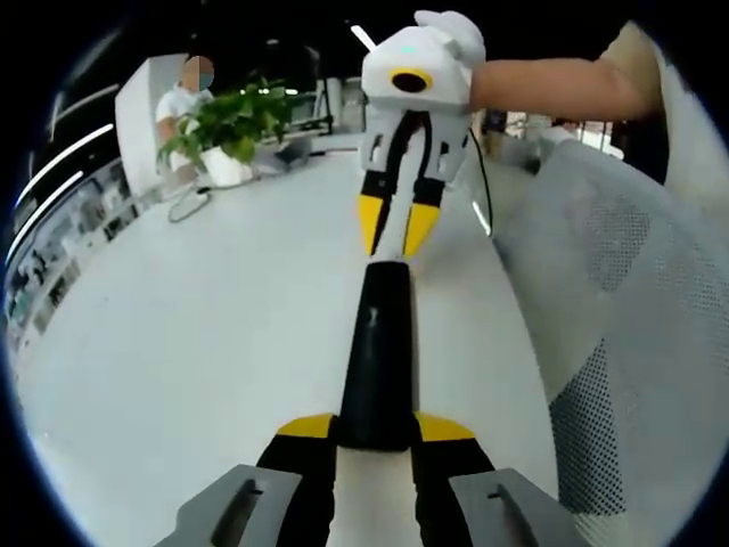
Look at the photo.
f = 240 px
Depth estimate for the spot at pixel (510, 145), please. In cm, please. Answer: 235.6
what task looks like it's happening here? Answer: it looks like an object is being passed from one gripper to another.
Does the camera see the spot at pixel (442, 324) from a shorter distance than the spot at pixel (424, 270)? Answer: yes
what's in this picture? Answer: a fisheye view over a white table where two yellow-tipped grippers hold a black cylindrical object between them, with a leafy green plant and a person in the background.
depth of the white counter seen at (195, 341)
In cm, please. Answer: 16.5
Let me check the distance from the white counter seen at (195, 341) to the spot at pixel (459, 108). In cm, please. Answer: 28.3
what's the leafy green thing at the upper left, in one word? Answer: plant
